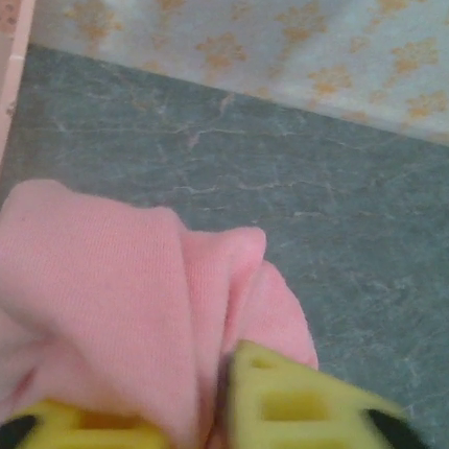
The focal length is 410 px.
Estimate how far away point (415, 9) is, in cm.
41.4
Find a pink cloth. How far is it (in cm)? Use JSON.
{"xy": [120, 307], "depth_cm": 7.5}
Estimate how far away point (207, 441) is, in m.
0.081
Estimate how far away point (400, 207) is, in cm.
49.6
